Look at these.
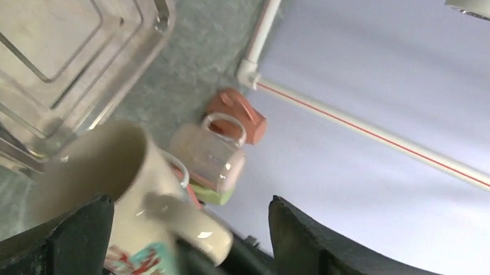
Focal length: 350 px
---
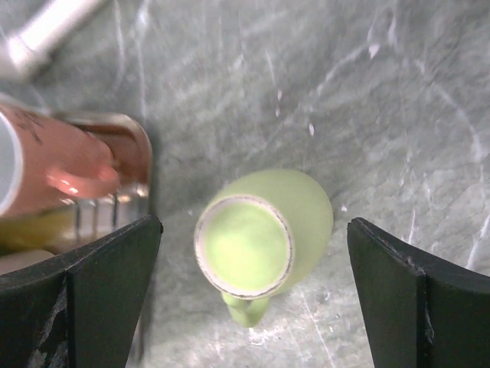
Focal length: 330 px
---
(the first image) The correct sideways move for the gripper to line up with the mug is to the left.
